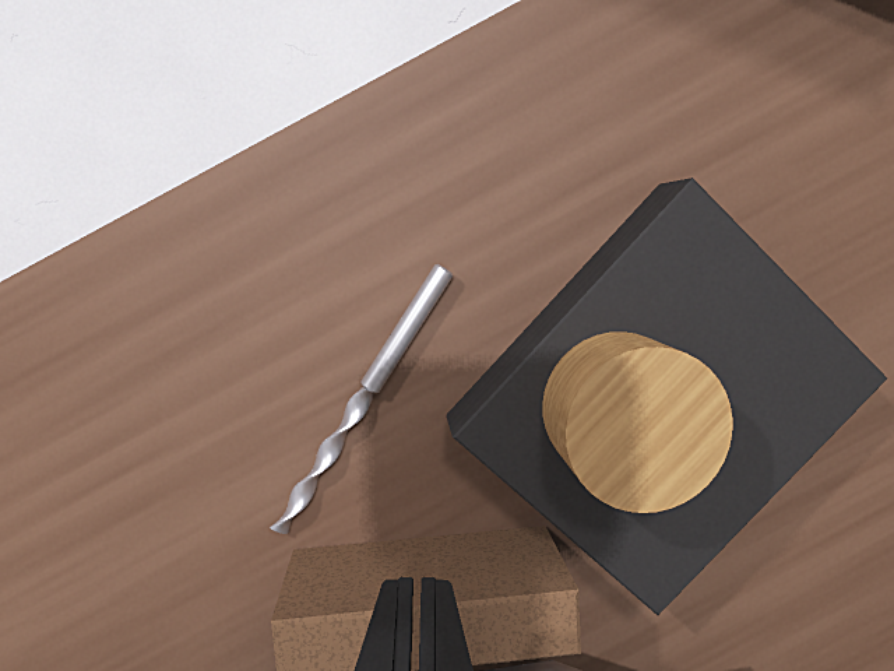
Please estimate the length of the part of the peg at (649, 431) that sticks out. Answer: 1.8 cm
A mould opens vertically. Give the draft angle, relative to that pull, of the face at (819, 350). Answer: 90°
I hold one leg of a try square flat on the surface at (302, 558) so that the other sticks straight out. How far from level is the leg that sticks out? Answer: 0°
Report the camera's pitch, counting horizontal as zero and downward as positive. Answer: 80°
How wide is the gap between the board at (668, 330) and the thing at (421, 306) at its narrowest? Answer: 1.5 cm
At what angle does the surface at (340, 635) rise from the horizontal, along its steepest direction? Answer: 0°
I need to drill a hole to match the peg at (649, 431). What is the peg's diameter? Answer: 2.9 cm
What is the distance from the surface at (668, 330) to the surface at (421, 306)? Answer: 4.9 cm
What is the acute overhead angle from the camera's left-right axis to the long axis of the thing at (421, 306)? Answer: 57°
